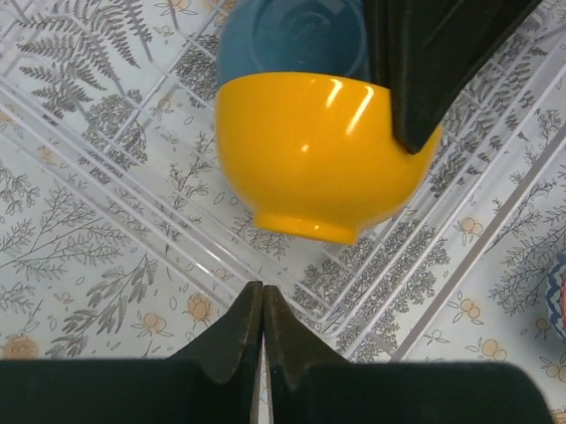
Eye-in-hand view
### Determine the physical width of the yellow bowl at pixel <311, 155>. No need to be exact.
From the image, the width of the yellow bowl at pixel <311, 155> is estimated at 7 cm.

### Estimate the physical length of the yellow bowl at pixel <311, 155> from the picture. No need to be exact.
From one end to the other, the yellow bowl at pixel <311, 155> is roughly 9 cm.

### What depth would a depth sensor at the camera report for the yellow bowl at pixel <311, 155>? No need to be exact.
Seen from the camera, the yellow bowl at pixel <311, 155> lies at a depth of 15 cm.

